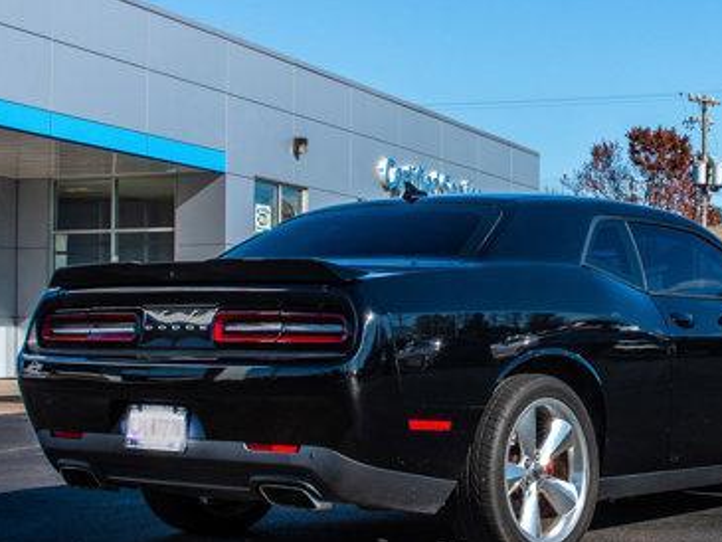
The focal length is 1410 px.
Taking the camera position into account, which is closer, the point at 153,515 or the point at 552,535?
the point at 552,535

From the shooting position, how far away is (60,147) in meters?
23.0

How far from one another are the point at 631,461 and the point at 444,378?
4.16 feet

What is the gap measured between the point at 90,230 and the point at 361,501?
2298 centimetres

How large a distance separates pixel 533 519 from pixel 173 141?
768 inches

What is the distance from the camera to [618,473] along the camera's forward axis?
19.2 ft

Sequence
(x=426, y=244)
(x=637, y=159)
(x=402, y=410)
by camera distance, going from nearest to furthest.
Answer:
(x=402, y=410) → (x=426, y=244) → (x=637, y=159)

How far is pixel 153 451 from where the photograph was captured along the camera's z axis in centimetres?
520

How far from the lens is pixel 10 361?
2828 centimetres

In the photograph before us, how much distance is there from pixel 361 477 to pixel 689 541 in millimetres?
2006

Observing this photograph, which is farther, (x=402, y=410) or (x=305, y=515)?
(x=305, y=515)

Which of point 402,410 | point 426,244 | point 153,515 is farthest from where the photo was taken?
point 153,515

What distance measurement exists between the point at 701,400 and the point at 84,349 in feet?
8.89

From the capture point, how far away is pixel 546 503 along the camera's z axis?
5551 mm

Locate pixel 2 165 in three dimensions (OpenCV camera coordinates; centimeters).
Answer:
(-628, -185, 2546)

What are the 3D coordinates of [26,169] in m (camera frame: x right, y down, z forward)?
(-5.99, -1.82, 25.98)

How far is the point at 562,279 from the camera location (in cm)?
571

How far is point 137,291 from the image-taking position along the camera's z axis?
17.7 feet

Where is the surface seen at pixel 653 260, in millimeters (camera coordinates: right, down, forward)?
(1343, -52, 6398)

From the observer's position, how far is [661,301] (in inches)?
244

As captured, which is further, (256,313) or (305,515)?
(305,515)

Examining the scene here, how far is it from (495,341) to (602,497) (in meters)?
1.02

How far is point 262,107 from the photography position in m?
26.8
